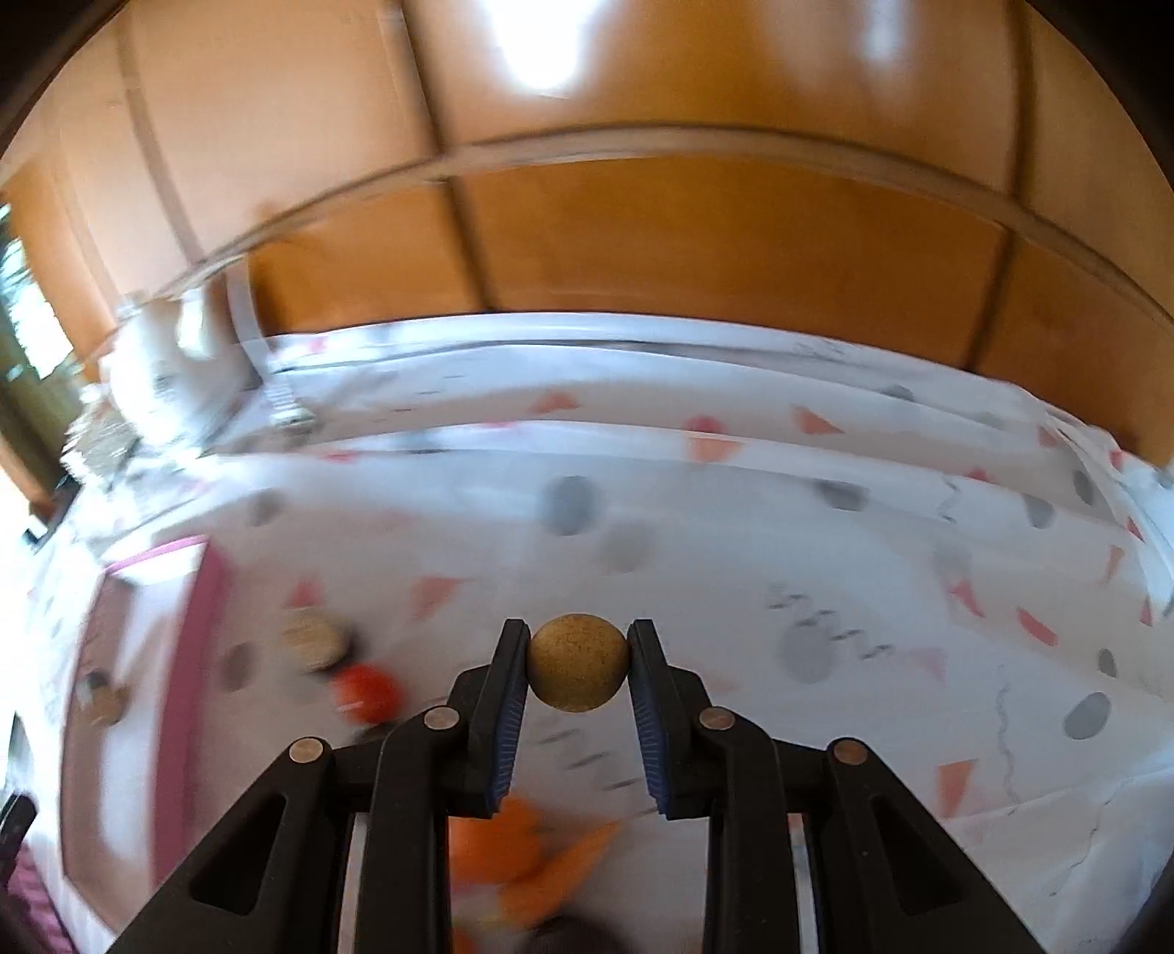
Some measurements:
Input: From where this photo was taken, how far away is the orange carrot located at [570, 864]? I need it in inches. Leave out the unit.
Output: 5.1
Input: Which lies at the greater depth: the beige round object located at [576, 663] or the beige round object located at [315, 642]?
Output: beige round object located at [315, 642]
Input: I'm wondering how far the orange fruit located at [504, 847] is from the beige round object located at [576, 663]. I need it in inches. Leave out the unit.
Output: 3.4
